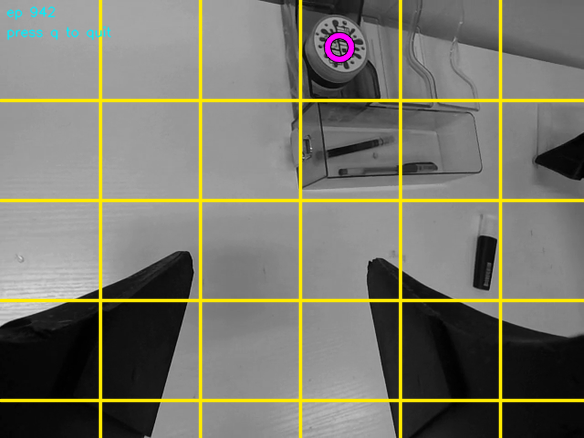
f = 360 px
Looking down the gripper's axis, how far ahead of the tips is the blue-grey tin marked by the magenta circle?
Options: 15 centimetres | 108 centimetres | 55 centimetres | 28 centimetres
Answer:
28 centimetres
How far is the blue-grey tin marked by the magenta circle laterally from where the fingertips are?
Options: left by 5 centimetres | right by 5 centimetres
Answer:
right by 5 centimetres
